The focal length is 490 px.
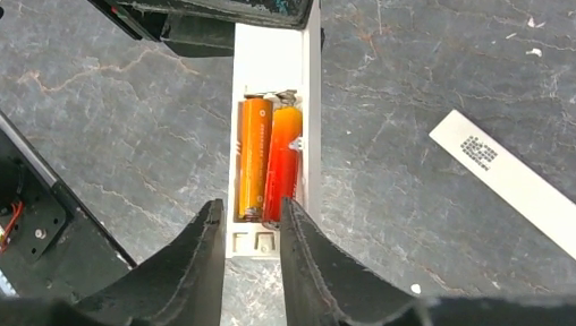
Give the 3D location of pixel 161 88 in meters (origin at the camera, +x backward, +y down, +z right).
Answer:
(-0.503, -0.078, -0.133)

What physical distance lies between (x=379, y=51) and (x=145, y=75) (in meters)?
0.247

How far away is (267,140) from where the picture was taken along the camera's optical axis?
0.173m

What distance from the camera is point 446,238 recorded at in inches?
14.92

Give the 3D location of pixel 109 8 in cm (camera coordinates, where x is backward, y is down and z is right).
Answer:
(-20.7, -6.7, -7.8)

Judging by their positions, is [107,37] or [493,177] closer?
[493,177]

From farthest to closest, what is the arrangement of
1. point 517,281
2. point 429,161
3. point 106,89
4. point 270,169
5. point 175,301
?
point 106,89
point 429,161
point 517,281
point 270,169
point 175,301

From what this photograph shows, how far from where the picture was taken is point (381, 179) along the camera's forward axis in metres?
0.405

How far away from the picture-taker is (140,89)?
1.682 feet

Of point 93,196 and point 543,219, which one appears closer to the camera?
point 543,219

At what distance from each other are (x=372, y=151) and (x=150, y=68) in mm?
257

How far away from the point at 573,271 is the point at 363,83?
0.210 metres

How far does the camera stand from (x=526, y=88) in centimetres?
38.3

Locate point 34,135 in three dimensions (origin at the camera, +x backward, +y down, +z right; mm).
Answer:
(-553, -33, -297)

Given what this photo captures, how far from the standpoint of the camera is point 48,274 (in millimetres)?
496

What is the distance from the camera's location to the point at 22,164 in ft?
1.744

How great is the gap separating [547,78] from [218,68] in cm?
28.6

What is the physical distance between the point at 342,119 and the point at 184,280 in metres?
0.354

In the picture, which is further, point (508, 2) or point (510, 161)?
point (508, 2)

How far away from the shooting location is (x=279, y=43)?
17.9cm

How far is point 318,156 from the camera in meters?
0.180

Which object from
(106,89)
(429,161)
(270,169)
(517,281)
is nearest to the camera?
(270,169)

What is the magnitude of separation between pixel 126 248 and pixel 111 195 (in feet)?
0.196
